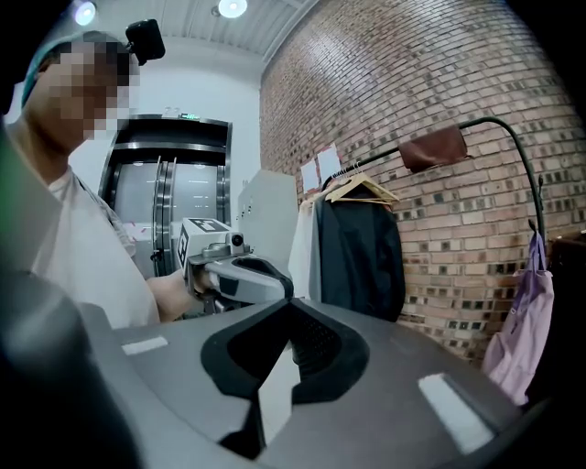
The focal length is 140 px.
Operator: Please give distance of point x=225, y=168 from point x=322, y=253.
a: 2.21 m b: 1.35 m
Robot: a
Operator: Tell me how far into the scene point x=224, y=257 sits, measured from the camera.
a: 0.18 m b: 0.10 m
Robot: a
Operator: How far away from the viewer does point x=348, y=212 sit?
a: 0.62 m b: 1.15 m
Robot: a
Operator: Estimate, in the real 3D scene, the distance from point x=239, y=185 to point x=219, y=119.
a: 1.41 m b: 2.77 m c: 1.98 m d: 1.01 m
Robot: a
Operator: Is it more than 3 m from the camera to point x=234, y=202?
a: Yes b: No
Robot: b
